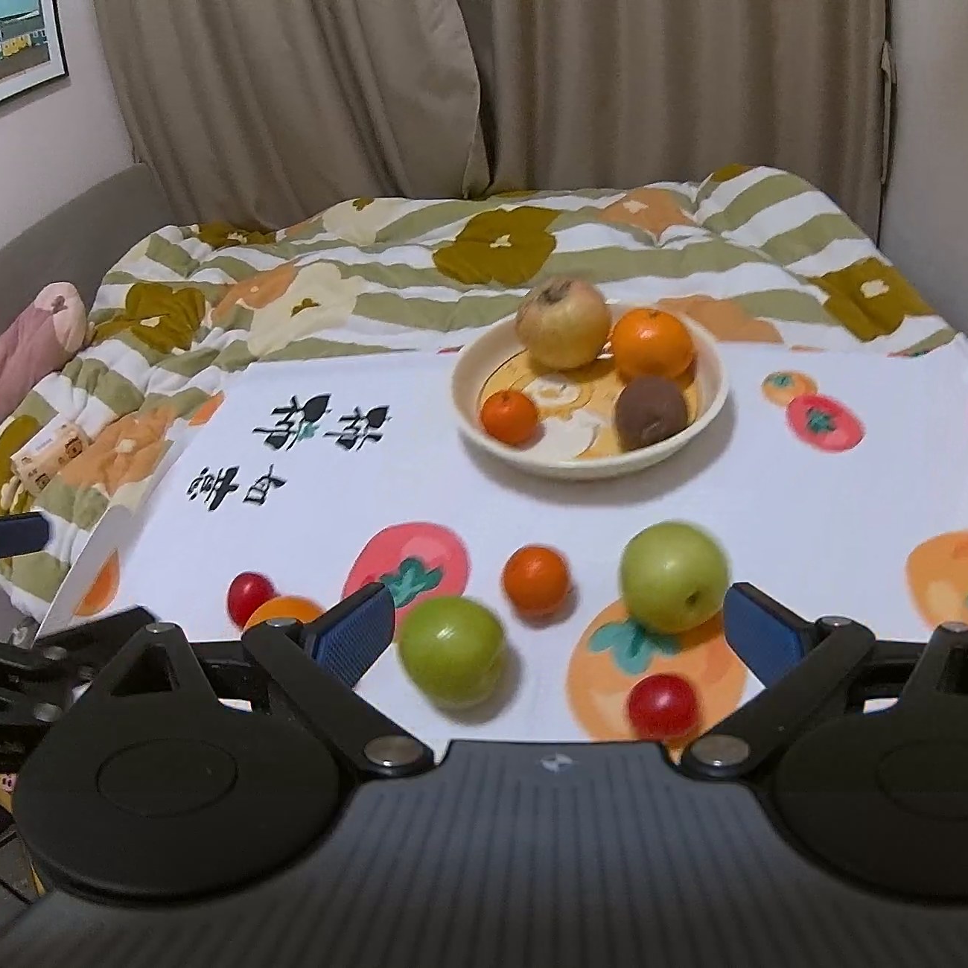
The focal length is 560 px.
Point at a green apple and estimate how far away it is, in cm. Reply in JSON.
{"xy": [676, 579], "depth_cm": 24.3}
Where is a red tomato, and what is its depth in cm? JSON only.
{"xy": [820, 421], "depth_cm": 36.7}
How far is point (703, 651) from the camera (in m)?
0.258
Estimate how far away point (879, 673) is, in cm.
7.7
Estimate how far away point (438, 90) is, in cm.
102.1
